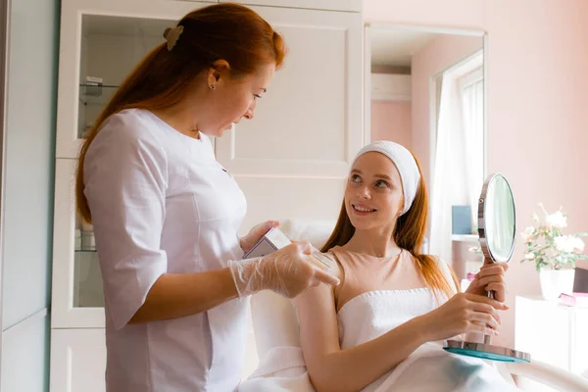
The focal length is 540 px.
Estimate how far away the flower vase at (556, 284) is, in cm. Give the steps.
Edge pixels: (539, 281), (573, 281)
True size: about 16.3 cm
Apparent size = 573 - 539 = 34 px
Depth = focal length * true size / apparent size = 540 * 16.3 / 34 = 258.9 cm
